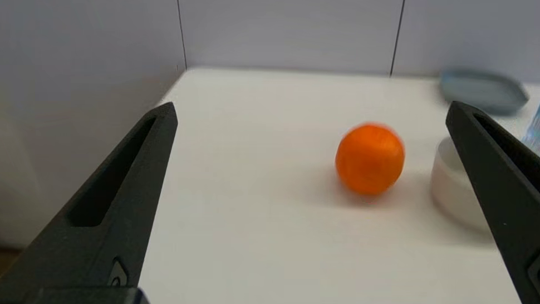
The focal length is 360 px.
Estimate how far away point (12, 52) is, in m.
0.725
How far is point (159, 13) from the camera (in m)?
0.660
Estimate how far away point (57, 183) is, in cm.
92.9
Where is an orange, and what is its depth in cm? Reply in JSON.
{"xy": [371, 159], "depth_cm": 37.0}
